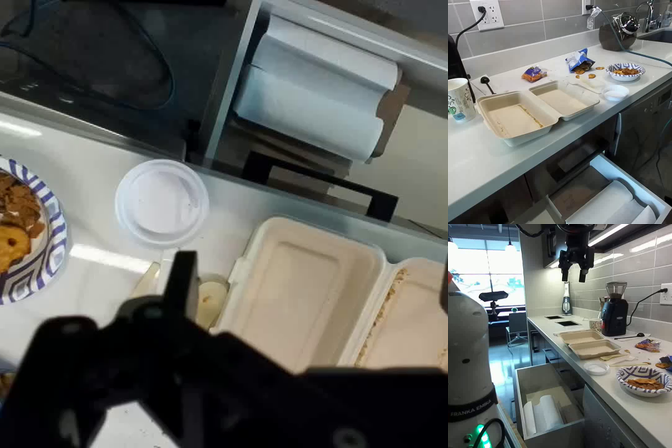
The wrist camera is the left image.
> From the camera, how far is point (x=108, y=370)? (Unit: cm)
11.1cm
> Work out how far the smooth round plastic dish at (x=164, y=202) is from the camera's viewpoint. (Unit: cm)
47.1cm
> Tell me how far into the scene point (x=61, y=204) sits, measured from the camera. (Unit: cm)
46.2cm
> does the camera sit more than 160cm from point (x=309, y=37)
nope
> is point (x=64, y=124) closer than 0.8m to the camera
yep
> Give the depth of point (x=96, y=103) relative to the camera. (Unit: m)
1.258m
